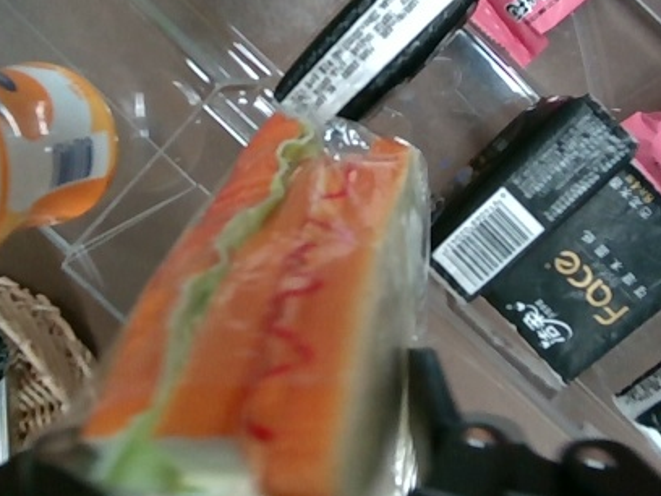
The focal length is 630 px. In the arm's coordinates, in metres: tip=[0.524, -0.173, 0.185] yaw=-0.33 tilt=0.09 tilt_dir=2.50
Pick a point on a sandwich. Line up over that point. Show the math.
Sandwich: at (277, 320)
Where the gripper would land: (344, 217)
Gap right in the picture: about 0.005 m (as if seen from straight overhead; perspective puts the point's pixel left of the landing spot)
Gap up in the picture: about 0.028 m (as if seen from straight overhead; perspective puts the point's pixel below the landing spot)
Picture right, in the arm's axes = (cos(yaw), sin(yaw)) = (cos(-0.33), sin(-0.33)) = (0.946, -0.324)
Picture up, in the arm's axes = (-sin(yaw), cos(yaw)) = (0.324, 0.946)
Move = gap right * picture right + gap up * picture up = 0.005 * (0.946, -0.324) + 0.028 * (0.324, 0.946) = (0.014, 0.025) m
New position = tip + move = (0.524, -0.173) + (0.014, 0.025) = (0.538, -0.148) m
Length of the move = sqrt(0.014^2 + 0.025^2) = 0.029 m
Already lined up (within 0.02 m)? 0.029 >= 0.02, so no
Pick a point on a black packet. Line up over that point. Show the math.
Black packet: at (381, 28)
Where the gripper would land: (344, 217)
Gap right in the picture: about 0.024 m
Gap up in the picture: about 0.088 m
Picture right, in the arm's axes = (cos(yaw), sin(yaw)) = (cos(-0.33), sin(-0.33)) = (0.946, -0.324)
Picture up, in the arm's axes = (-sin(yaw), cos(yaw)) = (0.324, 0.946)
Move = gap right * picture right + gap up * picture up = 0.024 * (0.946, -0.324) + 0.088 * (0.324, 0.946) = (0.051, 0.075) m
New position = tip + move = (0.524, -0.173) + (0.051, 0.075) = (0.575, -0.098) m
Length of the move = sqrt(0.051^2 + 0.075^2) = 0.091 m
Already lined up (within 0.02 m)? 0.091 >= 0.02, so no
